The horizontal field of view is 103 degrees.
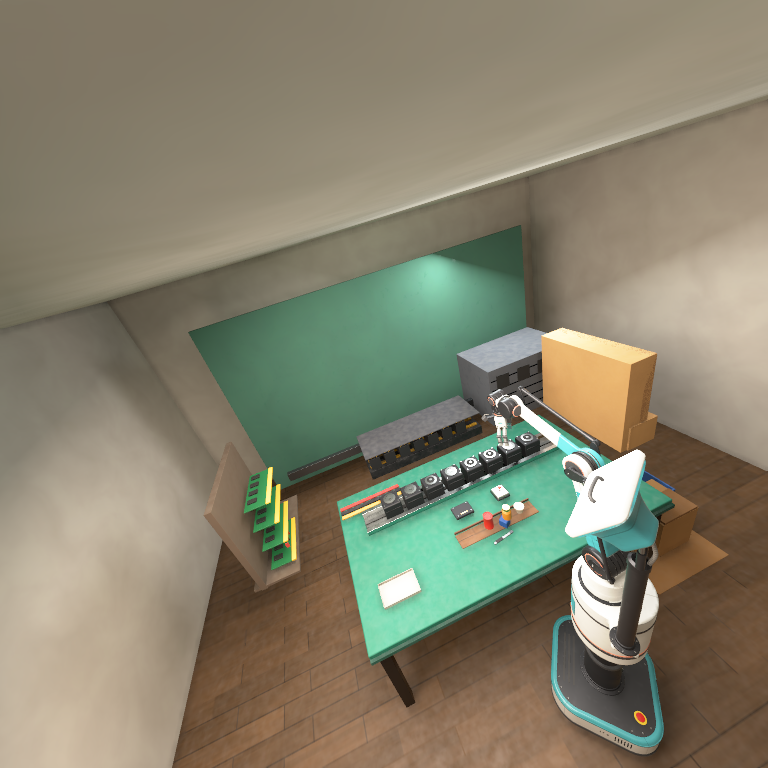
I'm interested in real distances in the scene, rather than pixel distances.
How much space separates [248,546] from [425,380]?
2.208 metres

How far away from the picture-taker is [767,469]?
250.8 cm

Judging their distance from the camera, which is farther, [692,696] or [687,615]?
[687,615]

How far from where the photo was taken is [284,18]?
8.2 centimetres

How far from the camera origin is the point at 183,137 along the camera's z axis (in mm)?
132

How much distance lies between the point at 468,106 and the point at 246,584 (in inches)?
142.00

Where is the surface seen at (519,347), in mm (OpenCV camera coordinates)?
(1206, -325, 2721)

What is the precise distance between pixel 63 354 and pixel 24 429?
0.717m

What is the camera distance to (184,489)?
10.069ft

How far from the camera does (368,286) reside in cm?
279.4

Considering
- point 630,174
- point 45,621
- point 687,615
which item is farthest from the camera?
point 630,174

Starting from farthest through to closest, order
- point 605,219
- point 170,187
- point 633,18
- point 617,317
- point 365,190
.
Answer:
point 617,317
point 605,219
point 365,190
point 170,187
point 633,18

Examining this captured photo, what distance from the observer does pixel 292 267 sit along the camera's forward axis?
10.907 ft

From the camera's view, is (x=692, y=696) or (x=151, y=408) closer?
(x=692, y=696)

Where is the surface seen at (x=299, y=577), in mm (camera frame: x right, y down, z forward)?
(-766, 1755, 2774)

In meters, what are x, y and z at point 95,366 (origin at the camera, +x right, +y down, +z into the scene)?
(-2.373, -0.144, 2.516)

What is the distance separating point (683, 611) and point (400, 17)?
301.6 cm

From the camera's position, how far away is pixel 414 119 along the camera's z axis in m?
0.202

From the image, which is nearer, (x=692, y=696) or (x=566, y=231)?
(x=692, y=696)

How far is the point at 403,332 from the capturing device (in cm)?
306.2

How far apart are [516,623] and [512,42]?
275.7 cm

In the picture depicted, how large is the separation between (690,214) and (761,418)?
1.706 meters

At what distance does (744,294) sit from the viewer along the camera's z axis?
2.260 meters
